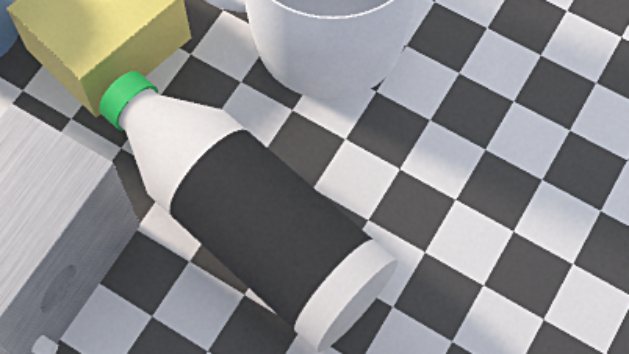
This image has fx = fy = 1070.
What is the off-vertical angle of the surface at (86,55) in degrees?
90

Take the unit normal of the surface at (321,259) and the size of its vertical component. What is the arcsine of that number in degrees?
87

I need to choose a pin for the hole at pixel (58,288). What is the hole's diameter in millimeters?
26

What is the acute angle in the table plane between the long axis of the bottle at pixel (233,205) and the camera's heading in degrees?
47

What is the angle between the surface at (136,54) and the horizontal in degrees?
90

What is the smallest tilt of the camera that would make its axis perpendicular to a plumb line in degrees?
68

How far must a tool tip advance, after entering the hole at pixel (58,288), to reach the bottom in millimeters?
4

